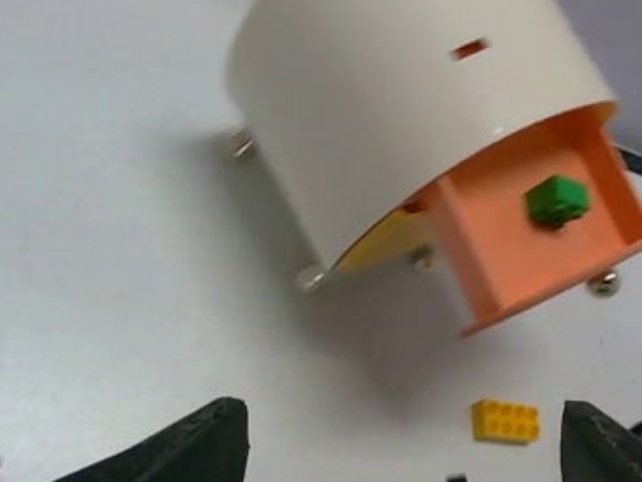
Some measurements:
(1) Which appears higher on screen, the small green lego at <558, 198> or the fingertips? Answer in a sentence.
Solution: The small green lego at <558, 198> is higher in the image.
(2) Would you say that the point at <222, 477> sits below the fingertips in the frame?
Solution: Yes.
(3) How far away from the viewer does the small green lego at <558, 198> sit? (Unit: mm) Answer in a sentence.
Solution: Measured from the camera, the small green lego at <558, 198> is 460 mm away.
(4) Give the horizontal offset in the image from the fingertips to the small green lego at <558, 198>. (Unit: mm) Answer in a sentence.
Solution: To line the gripper up with the small green lego at <558, 198>, it needs to move 91 mm right.
